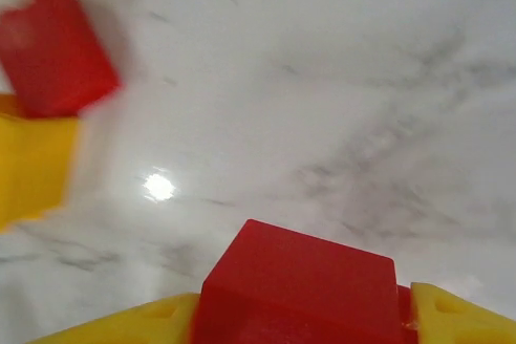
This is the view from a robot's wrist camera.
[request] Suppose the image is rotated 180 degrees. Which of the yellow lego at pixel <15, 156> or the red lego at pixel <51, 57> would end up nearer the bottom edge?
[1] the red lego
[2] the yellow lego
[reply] 1
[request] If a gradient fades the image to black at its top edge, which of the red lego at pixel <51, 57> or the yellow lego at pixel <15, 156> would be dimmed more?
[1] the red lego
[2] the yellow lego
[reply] 1
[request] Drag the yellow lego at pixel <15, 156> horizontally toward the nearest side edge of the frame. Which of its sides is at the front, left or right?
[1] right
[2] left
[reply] 2
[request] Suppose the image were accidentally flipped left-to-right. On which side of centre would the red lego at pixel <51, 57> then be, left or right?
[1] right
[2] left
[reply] 1
